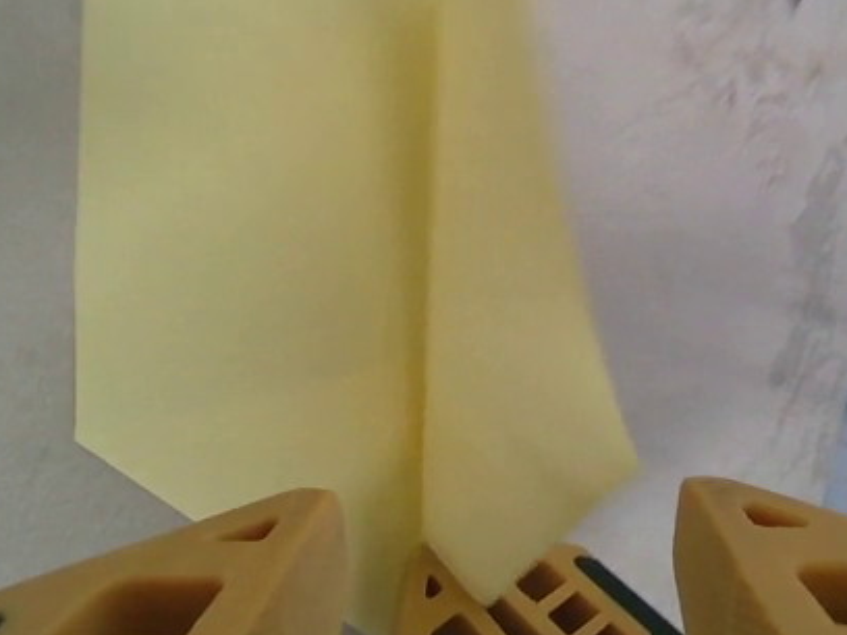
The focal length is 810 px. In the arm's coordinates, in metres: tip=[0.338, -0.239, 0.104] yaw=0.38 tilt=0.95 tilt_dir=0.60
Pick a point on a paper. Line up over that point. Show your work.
Paper: pixel (331, 287)
Going straight down, the gripper lands at: (110, 332)
Gap right in the picture ≈ 0.051 m
Gap up in the picture ≈ -0.006 m (as if seen from straight overhead; perspective puts the point's pixel above the landing spot)
Picture right, in the arm's axes = (cos(yaw), sin(yaw)) = (cos(0.38), sin(0.38)) = (0.929, 0.371)
Picture up, in the arm's axes = (-sin(yaw), cos(yaw)) = (-0.371, 0.929)
Move = gap right · picture right + gap up · picture up = 0.051 · (0.929, 0.371) + (-0.006) · (-0.371, 0.929) = (0.050, 0.013) m
Goal = tip + move = (0.338, -0.239) + (0.050, 0.013) = (0.388, -0.226) m
Distance to move = √(0.050² + 0.013²) = 0.052 m
Lined up already (within 0.02 m)? 0.052 ≥ 0.02, so no
